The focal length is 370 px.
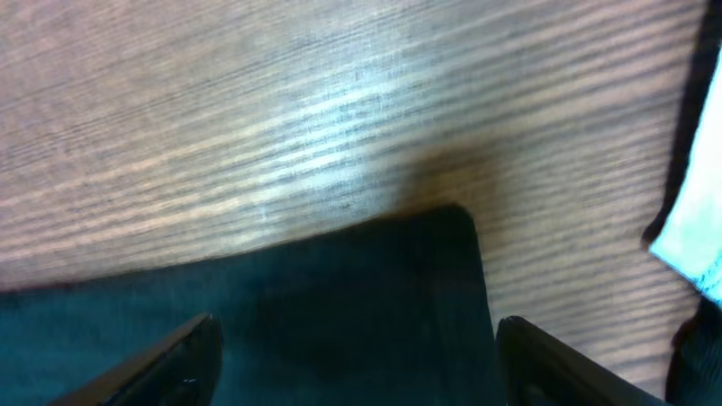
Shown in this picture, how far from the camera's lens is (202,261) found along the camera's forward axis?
0.140 meters

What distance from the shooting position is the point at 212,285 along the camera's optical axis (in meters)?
0.139

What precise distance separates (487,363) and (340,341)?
0.053 metres

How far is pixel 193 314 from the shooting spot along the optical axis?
14.1cm

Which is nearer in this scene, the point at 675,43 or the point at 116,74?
the point at 675,43

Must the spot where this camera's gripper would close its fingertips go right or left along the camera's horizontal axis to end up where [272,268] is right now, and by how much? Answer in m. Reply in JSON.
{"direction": "left", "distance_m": 0.031}

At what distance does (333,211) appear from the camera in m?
0.132

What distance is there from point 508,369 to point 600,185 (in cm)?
7.0

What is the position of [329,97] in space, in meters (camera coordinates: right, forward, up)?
(-0.010, 0.127, 0.036)

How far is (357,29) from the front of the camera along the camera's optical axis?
0.123 meters

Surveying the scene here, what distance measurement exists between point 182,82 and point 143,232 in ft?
0.195

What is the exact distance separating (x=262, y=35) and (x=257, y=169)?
47mm

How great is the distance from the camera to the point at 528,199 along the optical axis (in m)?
0.123

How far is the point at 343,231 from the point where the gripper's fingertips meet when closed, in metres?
0.044

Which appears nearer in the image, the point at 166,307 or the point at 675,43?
the point at 675,43

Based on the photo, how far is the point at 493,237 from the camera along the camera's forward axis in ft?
0.412

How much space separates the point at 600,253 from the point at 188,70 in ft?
0.516

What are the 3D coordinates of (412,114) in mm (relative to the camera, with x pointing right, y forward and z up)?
(19, 124, 30)

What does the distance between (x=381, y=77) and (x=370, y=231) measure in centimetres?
5.3

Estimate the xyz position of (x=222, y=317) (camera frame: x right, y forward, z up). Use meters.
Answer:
(-0.052, 0.140, -0.045)

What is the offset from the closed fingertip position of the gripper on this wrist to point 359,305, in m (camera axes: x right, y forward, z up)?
(0.001, 0.039, -0.003)

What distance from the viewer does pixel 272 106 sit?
5.12 inches

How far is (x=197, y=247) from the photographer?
14.0cm

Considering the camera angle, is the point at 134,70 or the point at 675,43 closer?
the point at 675,43

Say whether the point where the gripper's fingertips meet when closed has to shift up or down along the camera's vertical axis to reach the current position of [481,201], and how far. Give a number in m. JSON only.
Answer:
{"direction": "up", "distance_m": 0.035}
